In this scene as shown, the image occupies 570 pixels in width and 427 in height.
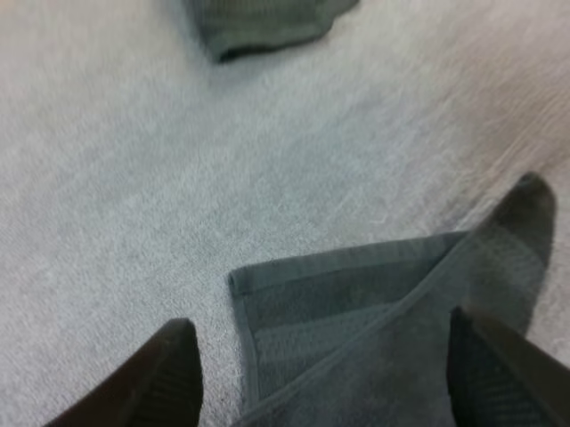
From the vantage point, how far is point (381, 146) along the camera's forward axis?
0.436 m

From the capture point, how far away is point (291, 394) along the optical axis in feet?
1.040

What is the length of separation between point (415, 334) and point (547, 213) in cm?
13.7

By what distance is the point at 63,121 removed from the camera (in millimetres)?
447

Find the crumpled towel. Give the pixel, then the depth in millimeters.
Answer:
(258, 22), 468 millimeters

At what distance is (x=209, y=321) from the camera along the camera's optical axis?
375 mm

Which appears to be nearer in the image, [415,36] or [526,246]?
[526,246]

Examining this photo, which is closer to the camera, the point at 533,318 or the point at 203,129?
the point at 533,318

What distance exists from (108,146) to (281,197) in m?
0.147

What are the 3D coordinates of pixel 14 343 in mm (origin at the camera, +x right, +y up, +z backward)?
(-190, -82, -369)

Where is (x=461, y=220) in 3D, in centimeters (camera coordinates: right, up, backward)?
(12.4, 0.2, -40.9)

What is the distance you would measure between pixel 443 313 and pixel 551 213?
4.75 inches

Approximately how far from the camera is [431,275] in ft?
1.164

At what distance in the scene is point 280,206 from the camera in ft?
1.351

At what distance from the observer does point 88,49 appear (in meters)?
0.478

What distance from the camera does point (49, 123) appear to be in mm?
446

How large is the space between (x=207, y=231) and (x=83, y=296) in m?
0.097

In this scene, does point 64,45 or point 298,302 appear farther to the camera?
point 64,45
